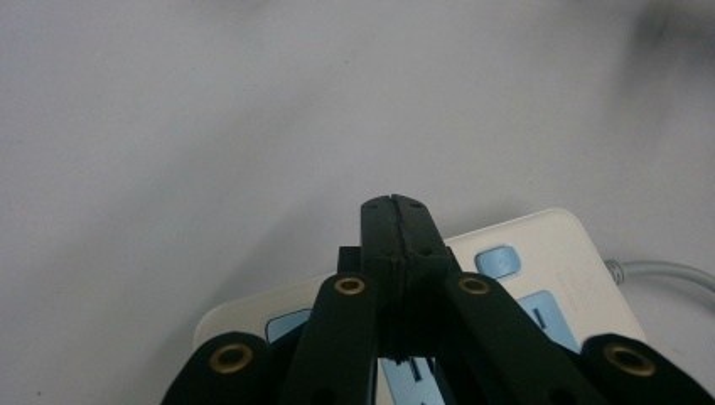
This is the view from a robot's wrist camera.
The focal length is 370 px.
<question>What distance separates the point at x=537, y=39 from the camera (inches)?</question>
<answer>The distance between the lens and the point at x=537, y=39 is 10.1 in.</answer>
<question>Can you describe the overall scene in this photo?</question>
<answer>A black gripper with its jaws closed reaches in from the bottom of the view, over a power strip with pale blue parts and a grey cable. The strip lies on a plain, light grey-white surface. Most of the rest of the surface is empty apart from soft shadows and a dark blur in the upper right.</answer>
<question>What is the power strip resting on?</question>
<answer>A plain light grey-white surface</answer>
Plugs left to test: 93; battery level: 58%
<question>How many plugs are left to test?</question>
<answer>There are 93 plugs left to test.</answer>
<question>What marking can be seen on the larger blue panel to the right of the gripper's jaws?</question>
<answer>Dark slots</answer>
<question>What's the camera's distance to the blue switch seen at x=496, y=260 (inches)?</question>
<answer>Measured from the camera, the blue switch seen at x=496, y=260 is 5.9 in away.</answer>
